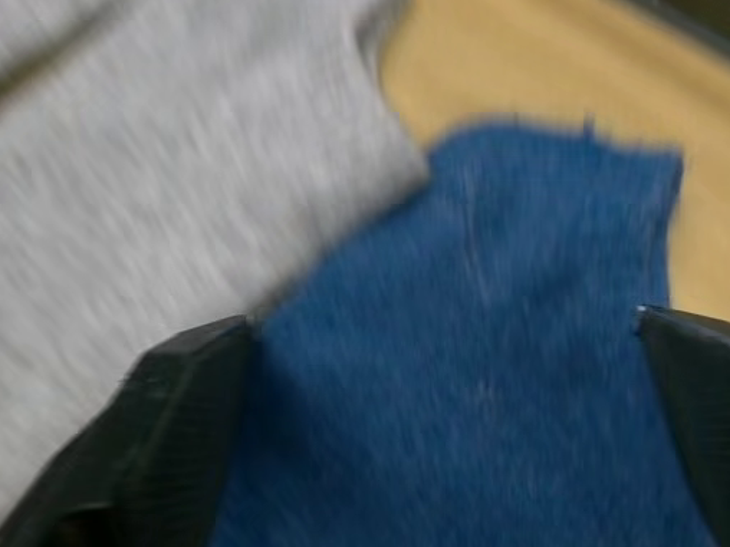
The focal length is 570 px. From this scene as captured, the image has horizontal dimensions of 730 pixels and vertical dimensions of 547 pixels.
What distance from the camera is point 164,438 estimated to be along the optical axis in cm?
6.7

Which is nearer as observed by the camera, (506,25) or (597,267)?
(597,267)

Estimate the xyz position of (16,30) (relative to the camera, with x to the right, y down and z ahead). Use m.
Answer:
(-0.087, -0.061, 0.144)

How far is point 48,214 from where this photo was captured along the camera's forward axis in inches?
4.71

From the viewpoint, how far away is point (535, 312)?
0.354 feet

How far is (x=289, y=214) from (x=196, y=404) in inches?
1.94

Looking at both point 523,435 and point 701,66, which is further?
point 701,66

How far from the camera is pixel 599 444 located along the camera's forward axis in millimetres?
99

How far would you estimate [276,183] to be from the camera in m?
0.12

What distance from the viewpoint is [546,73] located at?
147 millimetres

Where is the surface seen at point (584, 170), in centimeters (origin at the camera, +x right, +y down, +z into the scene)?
(4.9, -2.3, 12.3)

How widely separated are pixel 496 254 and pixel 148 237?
70 millimetres

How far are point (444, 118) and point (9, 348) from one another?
0.349ft

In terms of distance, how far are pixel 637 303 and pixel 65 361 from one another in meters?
0.11

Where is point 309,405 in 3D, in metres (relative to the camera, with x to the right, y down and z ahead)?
(-0.010, 0.023, 0.099)

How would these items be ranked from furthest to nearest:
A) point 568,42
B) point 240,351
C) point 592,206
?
point 568,42 > point 592,206 > point 240,351

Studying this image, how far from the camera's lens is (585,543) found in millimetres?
94

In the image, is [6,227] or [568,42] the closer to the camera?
[6,227]

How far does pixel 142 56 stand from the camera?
136 millimetres

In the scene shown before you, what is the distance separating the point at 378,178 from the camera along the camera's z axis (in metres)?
0.12

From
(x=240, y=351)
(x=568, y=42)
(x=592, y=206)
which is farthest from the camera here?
(x=568, y=42)

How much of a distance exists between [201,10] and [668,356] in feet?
0.43

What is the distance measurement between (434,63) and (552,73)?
0.03m
